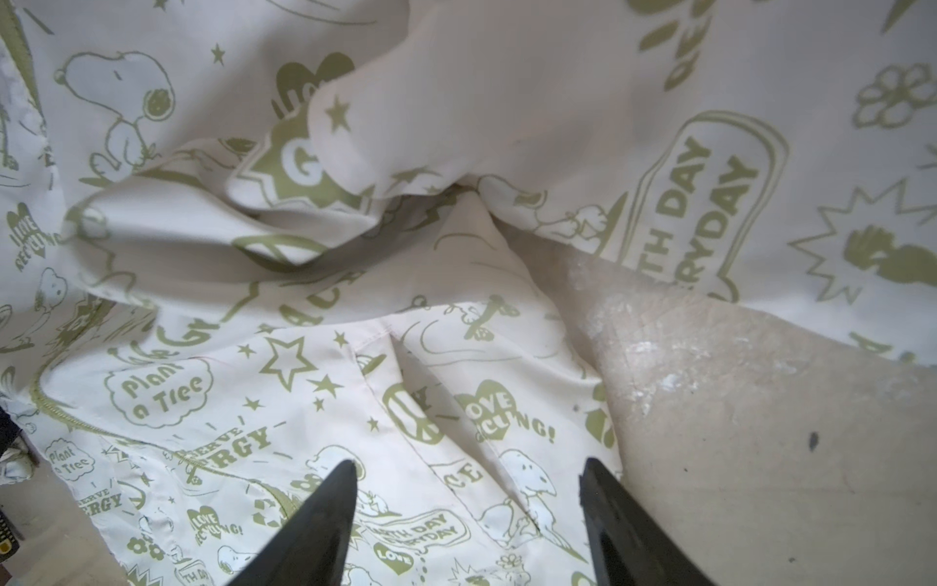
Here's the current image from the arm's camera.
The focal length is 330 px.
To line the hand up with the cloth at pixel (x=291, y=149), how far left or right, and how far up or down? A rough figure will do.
40 mm to the left, 81 mm up
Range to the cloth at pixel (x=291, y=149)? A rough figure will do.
74 mm
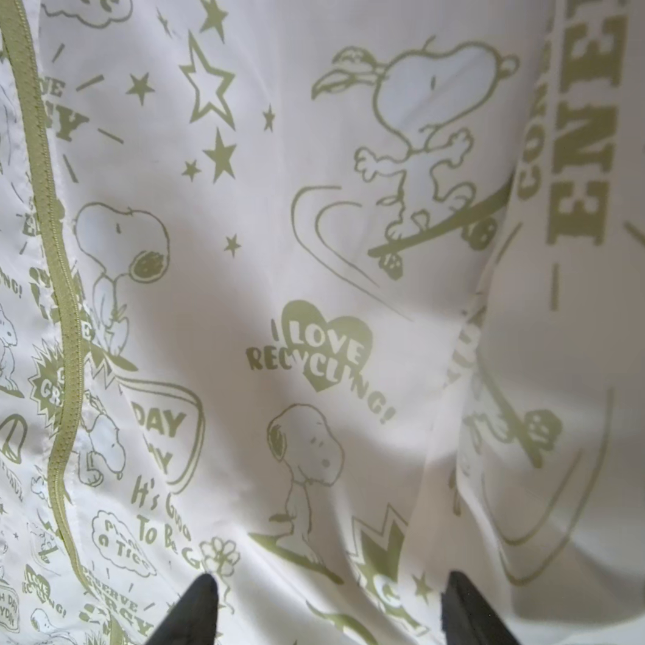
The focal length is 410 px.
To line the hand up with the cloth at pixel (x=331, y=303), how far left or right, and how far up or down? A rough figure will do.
0 mm to the right, 43 mm up
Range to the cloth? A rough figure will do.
138 mm
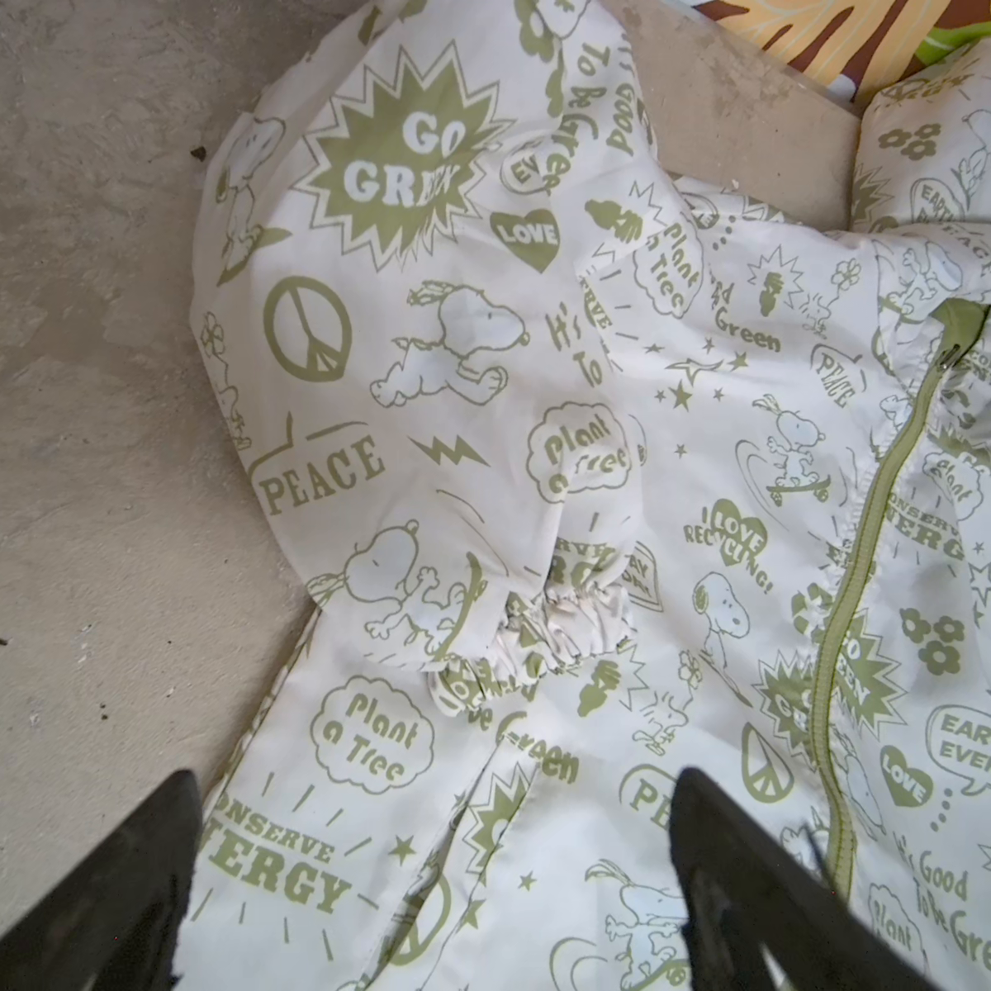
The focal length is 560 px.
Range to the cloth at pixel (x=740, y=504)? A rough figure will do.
294 mm
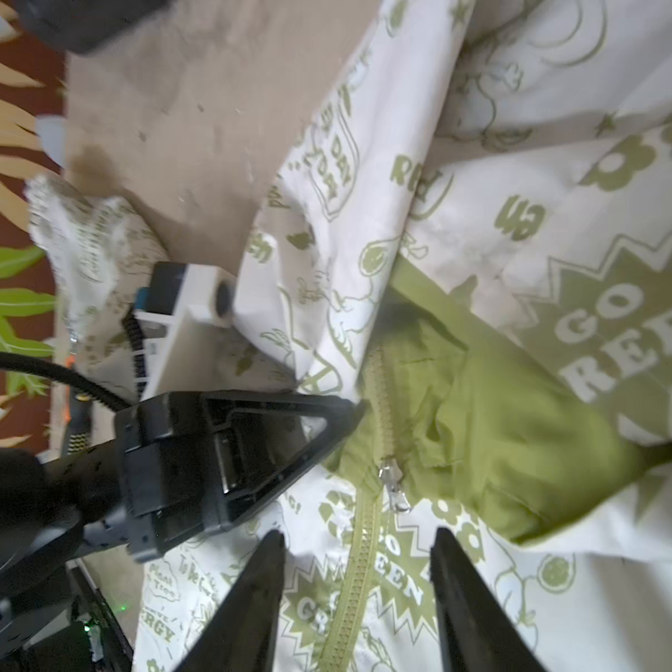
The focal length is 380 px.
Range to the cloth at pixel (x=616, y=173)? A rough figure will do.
104 mm
